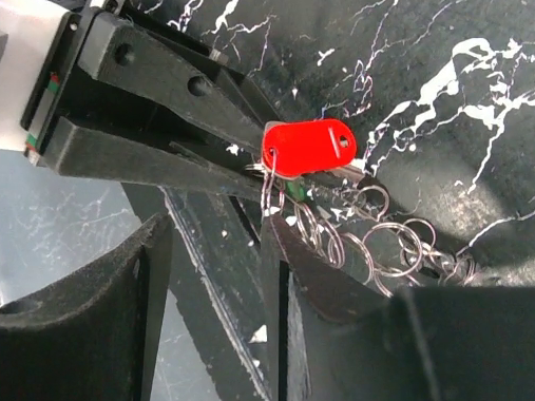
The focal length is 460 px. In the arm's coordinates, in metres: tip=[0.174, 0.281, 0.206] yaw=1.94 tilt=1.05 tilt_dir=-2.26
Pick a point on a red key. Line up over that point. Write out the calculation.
Red key: pixel (313, 144)
Spot straight below the gripper: (414, 191)
Gap right in the image: about -0.001 m
Gap up in the image: about 0.027 m
Image right, in the arm's axes = (cos(yaw), sin(yaw)) = (cos(1.94), sin(1.94)) = (-0.361, 0.933)
Image up, in the arm's axes = (-sin(yaw), cos(yaw)) = (-0.933, -0.361)
Move = gap right * image right + gap up * image up = -0.001 * (-0.361, 0.933) + 0.027 * (-0.933, -0.361) = (-0.025, -0.011) m
Goal = tip + move = (0.174, 0.281) + (-0.025, -0.011) = (0.149, 0.270) m
Length of the move = sqrt((-0.025)^2 + (-0.011)^2) = 0.027 m
Lined up already (within 0.02 m)? 0.027 >= 0.02, so no
